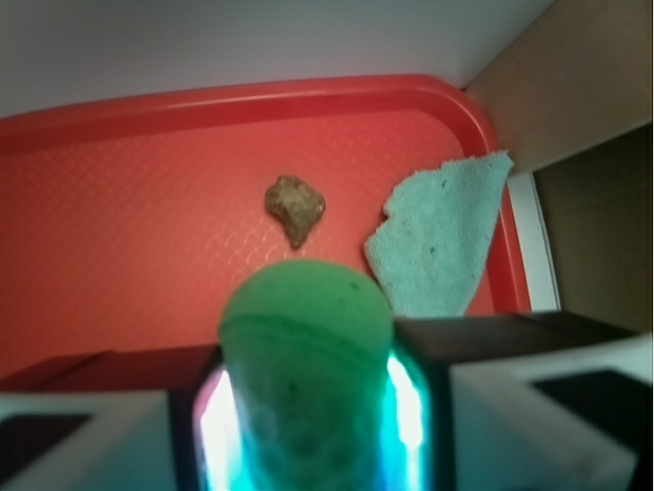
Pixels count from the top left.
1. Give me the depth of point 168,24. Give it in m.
0.154
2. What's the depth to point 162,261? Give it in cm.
20.2
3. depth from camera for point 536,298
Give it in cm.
23.5
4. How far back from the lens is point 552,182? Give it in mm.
231
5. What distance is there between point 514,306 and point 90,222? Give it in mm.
271
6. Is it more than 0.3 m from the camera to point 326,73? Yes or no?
no
